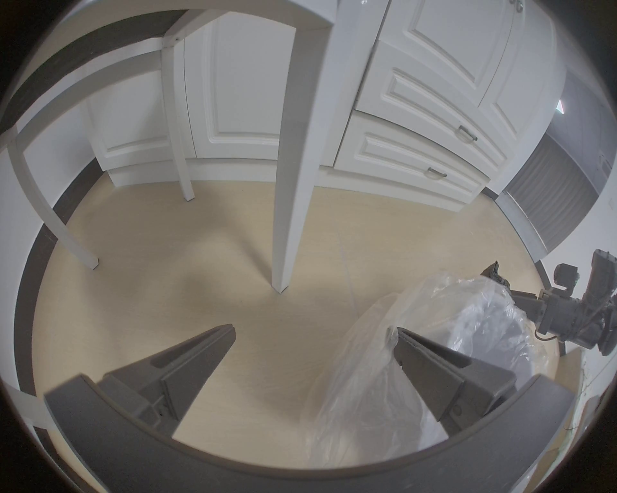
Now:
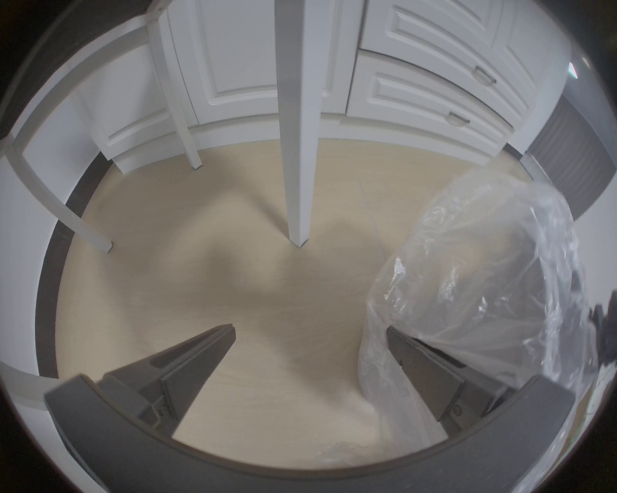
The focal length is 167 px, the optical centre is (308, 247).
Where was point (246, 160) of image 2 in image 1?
[237, 200]
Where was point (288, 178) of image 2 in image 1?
[276, 245]
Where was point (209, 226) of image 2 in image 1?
[197, 263]
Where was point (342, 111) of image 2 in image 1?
[330, 164]
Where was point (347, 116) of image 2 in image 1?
[334, 168]
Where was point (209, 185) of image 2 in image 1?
[200, 221]
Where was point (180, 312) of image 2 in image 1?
[165, 342]
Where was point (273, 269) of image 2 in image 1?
[255, 311]
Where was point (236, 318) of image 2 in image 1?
hidden
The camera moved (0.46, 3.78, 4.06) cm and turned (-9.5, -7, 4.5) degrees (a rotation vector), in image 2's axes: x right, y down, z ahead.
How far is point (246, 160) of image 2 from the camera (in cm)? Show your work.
Same point in image 1: (237, 200)
Lens distortion: too large to triangulate
Depth by eye ≈ 39.5 cm
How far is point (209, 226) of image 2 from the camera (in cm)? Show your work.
Same point in image 1: (197, 263)
Lens distortion: too large to triangulate
Depth by eye ≈ 30.1 cm
